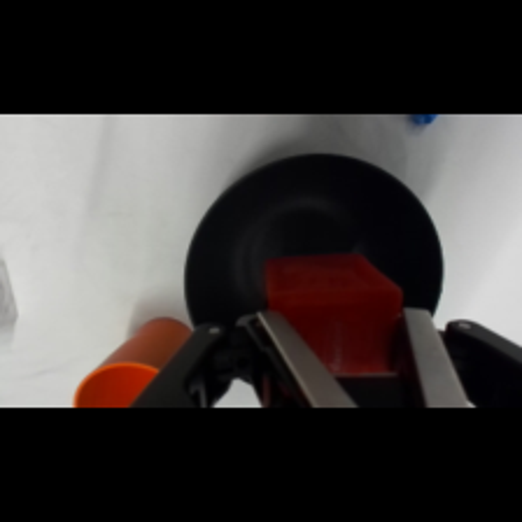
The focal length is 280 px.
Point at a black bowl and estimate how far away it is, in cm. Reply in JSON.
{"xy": [301, 206], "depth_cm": 23.2}
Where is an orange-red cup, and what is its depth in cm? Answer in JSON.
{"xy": [127, 364], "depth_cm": 18.5}
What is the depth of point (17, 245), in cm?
24.1
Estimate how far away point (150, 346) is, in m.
0.212
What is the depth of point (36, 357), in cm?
27.1
